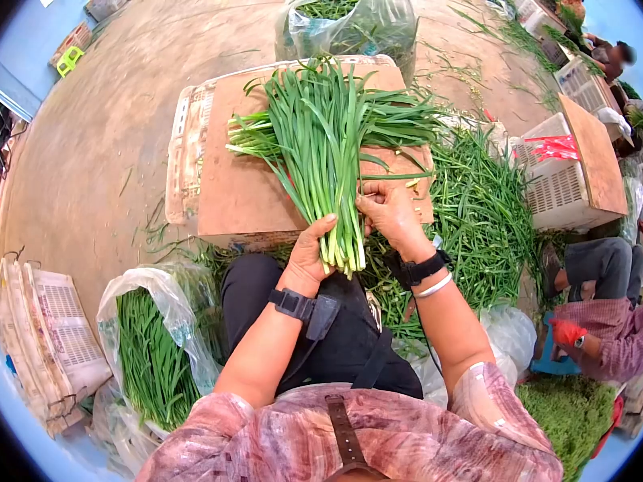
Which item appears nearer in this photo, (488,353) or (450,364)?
(488,353)

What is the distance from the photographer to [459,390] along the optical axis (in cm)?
22.3

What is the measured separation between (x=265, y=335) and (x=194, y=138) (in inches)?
17.00

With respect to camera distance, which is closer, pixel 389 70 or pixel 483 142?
pixel 389 70

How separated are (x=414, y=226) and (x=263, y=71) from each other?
50.0 cm

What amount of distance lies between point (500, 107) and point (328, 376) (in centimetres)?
137.6

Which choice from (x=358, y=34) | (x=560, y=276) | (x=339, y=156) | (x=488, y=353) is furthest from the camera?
(x=560, y=276)

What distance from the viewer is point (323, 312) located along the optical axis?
1.110 ft

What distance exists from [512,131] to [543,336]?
99.5 centimetres

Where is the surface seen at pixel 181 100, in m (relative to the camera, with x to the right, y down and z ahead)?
(-0.363, -0.348, 0.477)

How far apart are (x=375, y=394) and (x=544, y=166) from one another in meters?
0.988

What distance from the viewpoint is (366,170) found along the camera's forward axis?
442 mm

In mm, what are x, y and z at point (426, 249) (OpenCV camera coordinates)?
(137, 12, 301)

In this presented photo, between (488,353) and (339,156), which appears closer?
(488,353)

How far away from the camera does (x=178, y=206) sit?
0.444m

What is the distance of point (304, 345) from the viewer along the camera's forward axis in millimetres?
345

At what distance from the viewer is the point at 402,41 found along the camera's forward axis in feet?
1.758

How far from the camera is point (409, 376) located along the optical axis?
39.2cm

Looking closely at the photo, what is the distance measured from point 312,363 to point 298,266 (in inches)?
7.63

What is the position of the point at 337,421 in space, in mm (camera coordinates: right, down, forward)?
(14, 196, 214)

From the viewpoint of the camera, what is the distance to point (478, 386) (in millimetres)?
202

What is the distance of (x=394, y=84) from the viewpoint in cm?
46.5

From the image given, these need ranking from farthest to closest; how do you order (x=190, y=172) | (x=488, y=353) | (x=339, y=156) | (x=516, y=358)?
(x=516, y=358) → (x=190, y=172) → (x=339, y=156) → (x=488, y=353)
